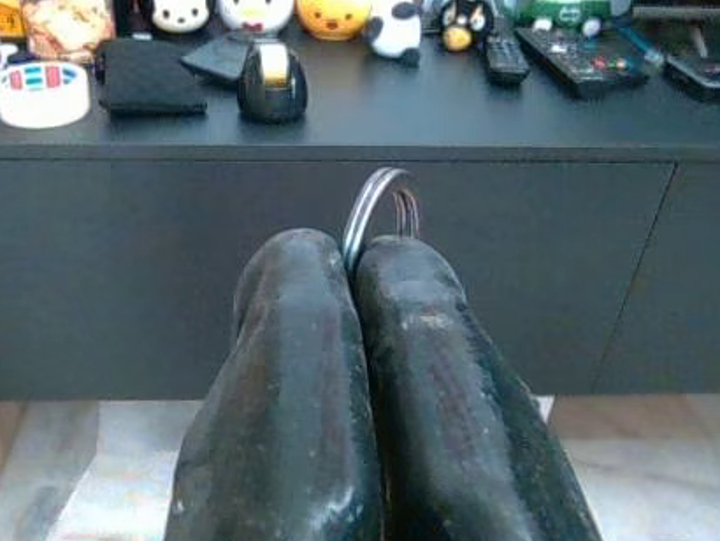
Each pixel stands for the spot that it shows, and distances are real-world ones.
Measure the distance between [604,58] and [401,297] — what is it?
0.86 metres

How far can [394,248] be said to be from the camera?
0.09m

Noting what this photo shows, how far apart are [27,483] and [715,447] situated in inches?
40.92

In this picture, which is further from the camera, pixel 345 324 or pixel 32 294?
pixel 32 294

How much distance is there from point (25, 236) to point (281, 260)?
0.67 m

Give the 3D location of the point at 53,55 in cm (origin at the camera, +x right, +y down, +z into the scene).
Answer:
(-34.4, -24.1, 75.5)

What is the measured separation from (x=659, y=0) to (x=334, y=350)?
0.96m

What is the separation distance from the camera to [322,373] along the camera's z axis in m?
0.06

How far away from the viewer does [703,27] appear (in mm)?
927

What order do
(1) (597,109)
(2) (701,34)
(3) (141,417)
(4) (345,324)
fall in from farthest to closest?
(3) (141,417), (2) (701,34), (1) (597,109), (4) (345,324)

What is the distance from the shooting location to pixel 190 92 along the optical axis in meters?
0.69

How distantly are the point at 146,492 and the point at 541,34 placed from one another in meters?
0.82

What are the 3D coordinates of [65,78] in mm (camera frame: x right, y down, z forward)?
(-290, -189, 665)

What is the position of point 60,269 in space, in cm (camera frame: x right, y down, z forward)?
(-30.6, -0.1, 69.7)

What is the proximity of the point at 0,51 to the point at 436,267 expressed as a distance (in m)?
0.79

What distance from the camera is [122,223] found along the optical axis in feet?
2.23

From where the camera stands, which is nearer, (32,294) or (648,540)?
(32,294)

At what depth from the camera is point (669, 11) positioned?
35.31 inches

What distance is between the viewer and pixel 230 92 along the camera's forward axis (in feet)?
2.42

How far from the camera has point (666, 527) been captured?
40.97 inches

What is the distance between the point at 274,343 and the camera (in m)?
0.06

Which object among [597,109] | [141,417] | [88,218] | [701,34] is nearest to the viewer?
[88,218]

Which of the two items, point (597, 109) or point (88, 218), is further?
point (597, 109)
